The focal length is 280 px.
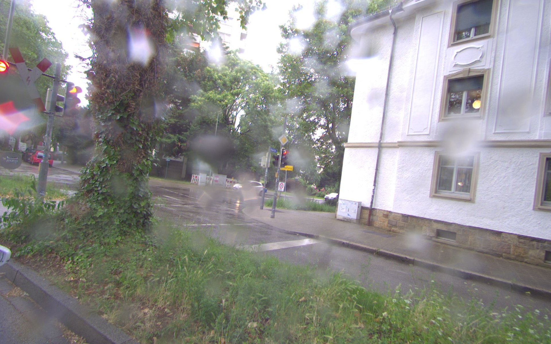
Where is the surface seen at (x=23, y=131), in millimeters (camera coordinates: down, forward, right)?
(-11600, 70088, -62608)

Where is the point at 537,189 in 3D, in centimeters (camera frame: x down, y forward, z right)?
(30, 915, 841)

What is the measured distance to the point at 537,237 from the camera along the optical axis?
9.02 metres

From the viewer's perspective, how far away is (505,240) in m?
9.53

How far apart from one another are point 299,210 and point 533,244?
10.7 metres

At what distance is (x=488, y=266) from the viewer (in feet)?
26.0

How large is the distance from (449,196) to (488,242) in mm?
1954

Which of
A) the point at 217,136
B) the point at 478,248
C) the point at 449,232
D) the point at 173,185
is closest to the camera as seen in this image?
the point at 478,248

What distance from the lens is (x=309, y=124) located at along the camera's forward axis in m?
22.0

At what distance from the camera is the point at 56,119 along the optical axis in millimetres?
6826

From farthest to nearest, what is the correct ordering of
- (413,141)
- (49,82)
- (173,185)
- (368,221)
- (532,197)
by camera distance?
(173,185) > (368,221) > (413,141) > (532,197) > (49,82)

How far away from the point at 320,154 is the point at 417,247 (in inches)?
494

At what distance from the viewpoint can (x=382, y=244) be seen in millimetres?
9330

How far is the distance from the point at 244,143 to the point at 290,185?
22.2 m

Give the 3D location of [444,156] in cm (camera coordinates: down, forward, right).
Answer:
(-88, 1130, 672)

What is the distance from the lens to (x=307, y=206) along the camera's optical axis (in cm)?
1826

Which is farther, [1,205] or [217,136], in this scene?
[217,136]

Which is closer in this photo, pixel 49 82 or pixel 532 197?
pixel 49 82

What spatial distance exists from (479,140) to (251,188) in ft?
71.4

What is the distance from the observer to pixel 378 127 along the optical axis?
13730 mm

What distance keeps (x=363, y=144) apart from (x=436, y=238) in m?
5.30

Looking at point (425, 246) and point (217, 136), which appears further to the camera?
point (217, 136)

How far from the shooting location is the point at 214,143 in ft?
108
